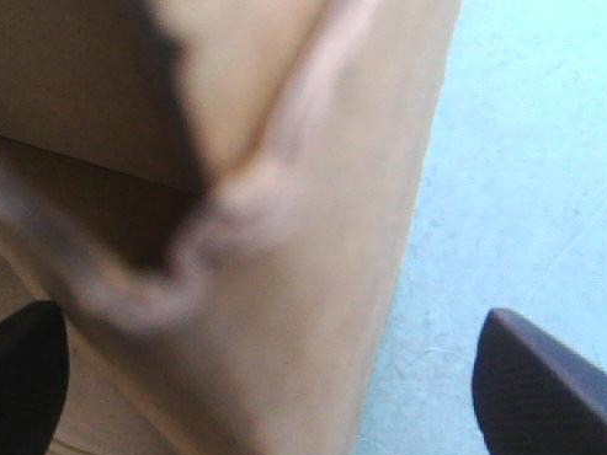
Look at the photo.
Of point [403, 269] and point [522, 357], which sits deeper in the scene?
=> point [403, 269]
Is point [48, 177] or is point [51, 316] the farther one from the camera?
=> point [48, 177]
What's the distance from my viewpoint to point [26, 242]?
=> 223 millimetres
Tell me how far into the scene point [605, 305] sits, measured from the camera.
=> 219 millimetres
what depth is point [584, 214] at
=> 235 millimetres
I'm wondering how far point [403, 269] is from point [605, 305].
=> 68 millimetres
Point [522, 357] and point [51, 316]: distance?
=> 83 millimetres
